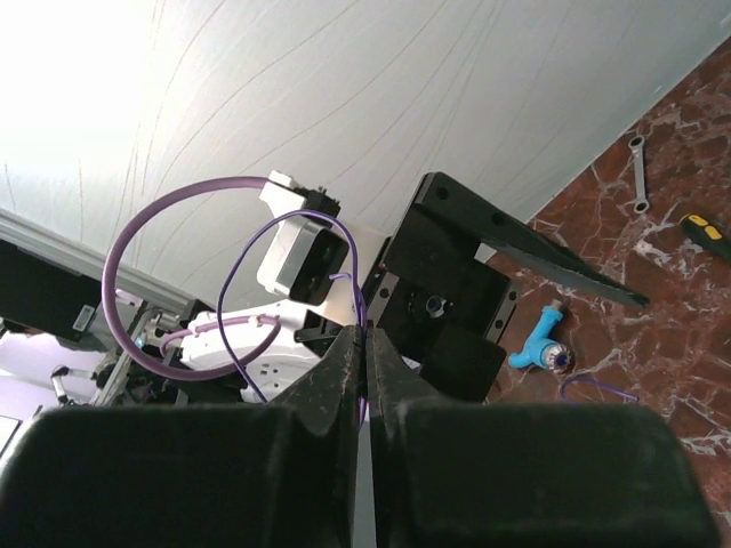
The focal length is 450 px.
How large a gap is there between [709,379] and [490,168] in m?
0.433

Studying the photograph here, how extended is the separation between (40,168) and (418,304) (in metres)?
0.655

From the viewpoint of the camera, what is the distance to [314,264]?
237mm

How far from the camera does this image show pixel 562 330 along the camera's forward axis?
60.4 centimetres

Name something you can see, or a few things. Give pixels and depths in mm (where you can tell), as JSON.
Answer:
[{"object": "thin purple wire", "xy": [360, 299]}, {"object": "yellow-and-black screwdriver handle", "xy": [708, 234], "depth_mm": 487}, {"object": "small wrench", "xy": [639, 171], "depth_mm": 617}]

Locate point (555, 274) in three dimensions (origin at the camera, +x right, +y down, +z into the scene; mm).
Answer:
(106, -2, 253)

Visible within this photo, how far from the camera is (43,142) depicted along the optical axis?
0.622 metres

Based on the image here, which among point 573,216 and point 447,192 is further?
point 573,216

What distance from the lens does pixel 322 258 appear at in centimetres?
24.1

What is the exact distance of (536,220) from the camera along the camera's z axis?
2.433ft

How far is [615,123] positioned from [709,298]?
350 mm

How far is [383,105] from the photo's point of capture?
65.5 centimetres

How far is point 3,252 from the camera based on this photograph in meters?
1.062

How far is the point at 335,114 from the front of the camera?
2.143ft

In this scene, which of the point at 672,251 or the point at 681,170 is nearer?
the point at 672,251

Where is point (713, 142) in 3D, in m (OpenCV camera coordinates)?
(0.432, -0.170, 0.555)

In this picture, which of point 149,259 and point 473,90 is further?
point 149,259

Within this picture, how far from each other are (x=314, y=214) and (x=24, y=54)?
1.886 feet
